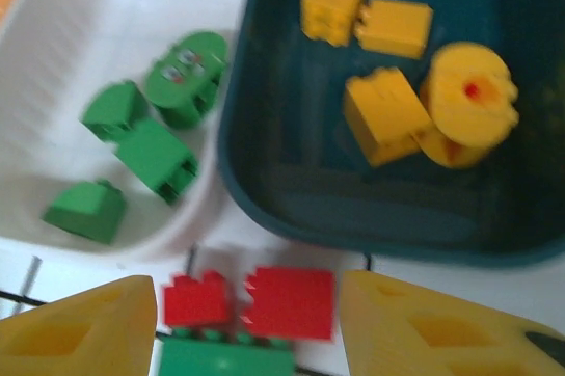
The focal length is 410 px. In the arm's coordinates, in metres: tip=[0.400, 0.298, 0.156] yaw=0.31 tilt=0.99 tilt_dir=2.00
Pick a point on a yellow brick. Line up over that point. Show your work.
Yellow brick: at (395, 26)
Spot straight below the gripper: (287, 335)
Error right in the picture ≈ 0.081 m
Error up in the picture ≈ 0.179 m
Picture right, in the arm's axes = (cos(yaw), sin(yaw)) = (cos(0.31), sin(0.31)) = (0.952, 0.305)
Picture up, in the arm's axes = (-sin(yaw), cos(yaw)) = (-0.305, 0.952)
Move = error right · picture right + error up · picture up = 0.081 · (0.952, 0.305) + 0.179 · (-0.305, 0.952) = (0.023, 0.195) m
Target = tip + move = (0.400, 0.298) + (0.023, 0.195) = (0.423, 0.493) m
Distance to move = √(0.023² + 0.195²) = 0.196 m
Already lined up (within 0.02 m)? 0.196 ≥ 0.02, so no
